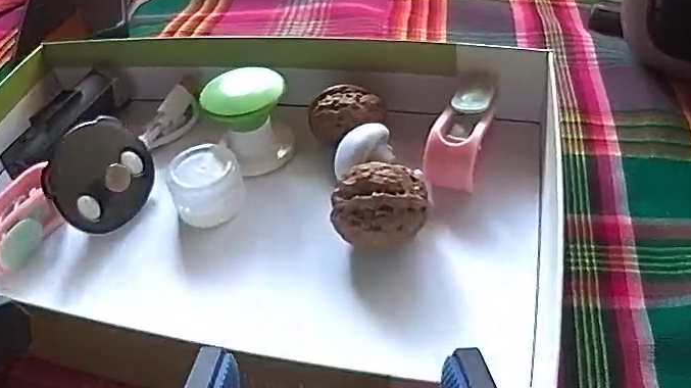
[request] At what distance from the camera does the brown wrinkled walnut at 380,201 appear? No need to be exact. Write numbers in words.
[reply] One hundred ninety-three millimetres
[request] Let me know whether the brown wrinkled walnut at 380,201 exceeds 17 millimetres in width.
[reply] Yes
